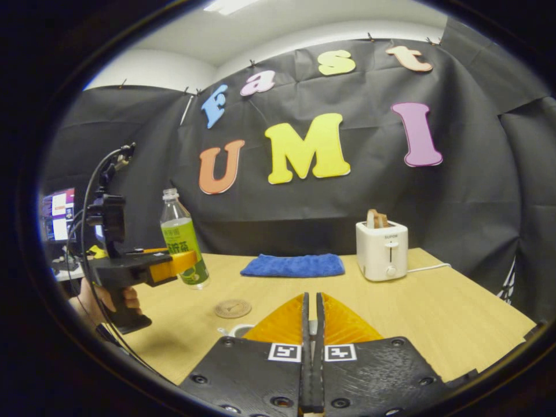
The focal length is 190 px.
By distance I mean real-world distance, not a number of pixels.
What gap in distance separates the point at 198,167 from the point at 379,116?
989 mm

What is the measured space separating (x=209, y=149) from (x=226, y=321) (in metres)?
0.985

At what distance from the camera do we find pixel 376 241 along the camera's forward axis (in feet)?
1.301

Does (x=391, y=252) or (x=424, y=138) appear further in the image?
(x=424, y=138)

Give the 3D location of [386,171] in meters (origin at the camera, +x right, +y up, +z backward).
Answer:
(0.372, 0.154, -0.550)

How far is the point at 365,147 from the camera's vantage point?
591 mm

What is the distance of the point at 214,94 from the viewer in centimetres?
105.3

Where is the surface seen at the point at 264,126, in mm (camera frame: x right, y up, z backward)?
(-82, 451, -822)

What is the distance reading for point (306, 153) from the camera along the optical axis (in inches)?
28.21

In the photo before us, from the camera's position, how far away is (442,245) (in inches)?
18.16

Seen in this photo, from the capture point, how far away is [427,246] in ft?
1.665

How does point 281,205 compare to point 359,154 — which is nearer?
point 359,154

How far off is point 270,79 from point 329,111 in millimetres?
517

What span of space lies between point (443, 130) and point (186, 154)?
4.498 feet

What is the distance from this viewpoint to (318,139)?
68.8 cm

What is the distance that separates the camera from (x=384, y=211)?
576 millimetres

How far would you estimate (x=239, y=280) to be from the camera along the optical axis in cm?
55.4

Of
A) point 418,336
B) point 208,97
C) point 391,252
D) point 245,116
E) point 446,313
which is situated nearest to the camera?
point 418,336

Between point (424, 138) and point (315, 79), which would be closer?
point (424, 138)

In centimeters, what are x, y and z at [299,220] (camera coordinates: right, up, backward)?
(8.3, -5.3, -72.1)

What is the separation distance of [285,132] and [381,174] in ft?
1.521

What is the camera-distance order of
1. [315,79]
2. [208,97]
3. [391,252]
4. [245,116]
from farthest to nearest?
1. [208,97]
2. [245,116]
3. [315,79]
4. [391,252]

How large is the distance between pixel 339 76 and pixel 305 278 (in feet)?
3.285
